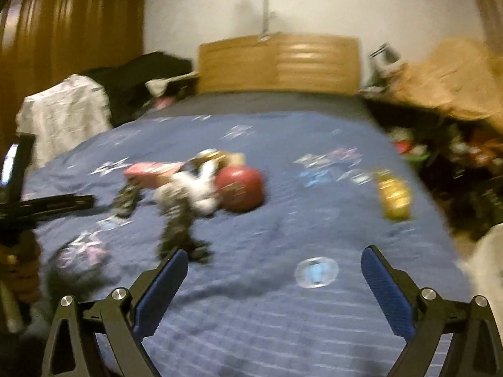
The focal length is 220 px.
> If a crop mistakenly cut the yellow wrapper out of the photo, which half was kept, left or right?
Left.
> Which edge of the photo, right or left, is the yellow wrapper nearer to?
Right.
